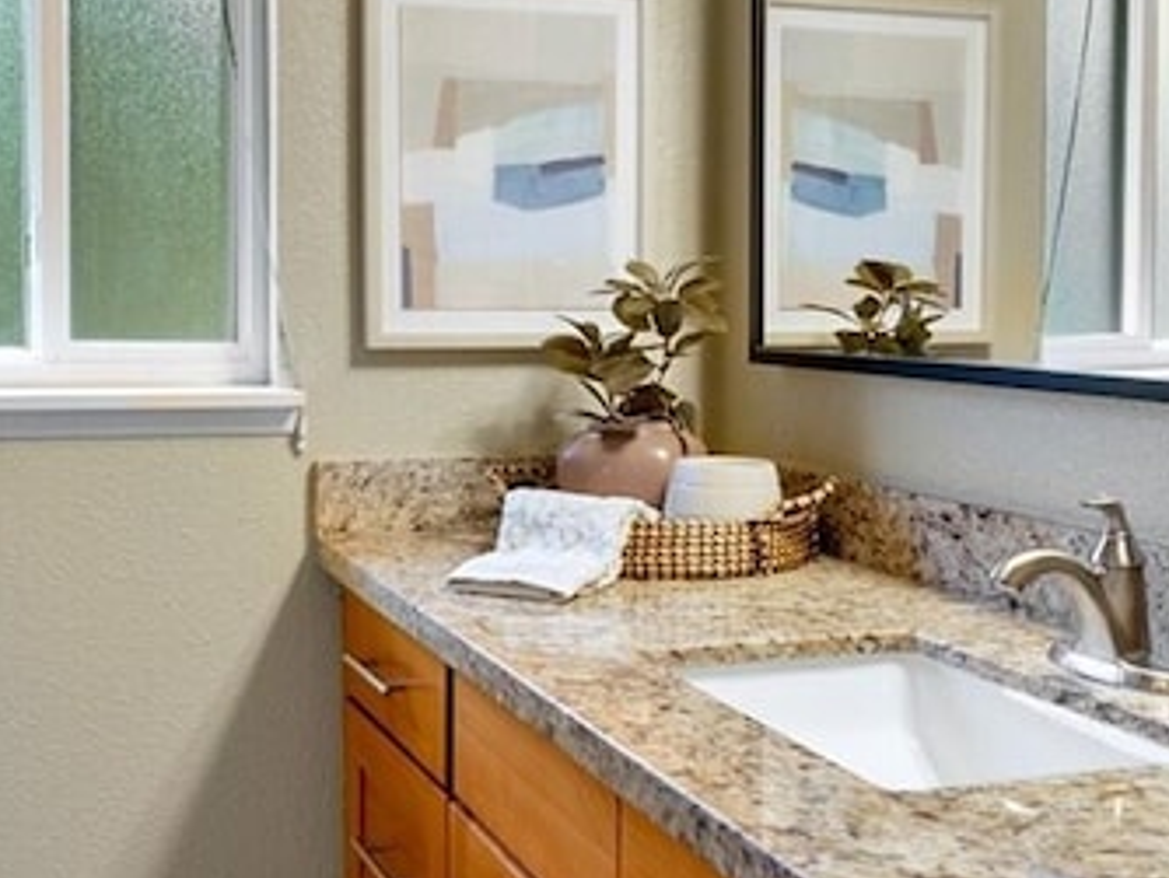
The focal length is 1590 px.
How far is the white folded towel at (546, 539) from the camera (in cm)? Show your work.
Edges: (460, 562), (616, 580)
Physical span ≈ 18.8 cm
Span in pixels = √((616 − 460)² + (580 − 562)²) = 157 px
Distance from the camera = focal length × physical span ÷ span in pixels = 1590 × 18.8 ÷ 157 = 190.4 cm
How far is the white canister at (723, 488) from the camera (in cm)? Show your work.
Edges: (667, 488), (784, 497)
Physical span ≈ 14.8 cm
Span in pixels = √((784 − 667)² + (497 − 488)²) = 117 px
Distance from the camera = focal length × physical span ÷ span in pixels = 1590 × 14.8 ÷ 117 = 201.1 cm
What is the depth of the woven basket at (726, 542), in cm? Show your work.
Edges: (621, 563), (829, 519)
Physical span ≈ 25.8 cm
Span in pixels = √((829 − 621)² + (563 − 519)²) = 213 px
Distance from the camera = focal length × physical span ÷ span in pixels = 1590 × 25.8 ÷ 213 = 192.6 cm
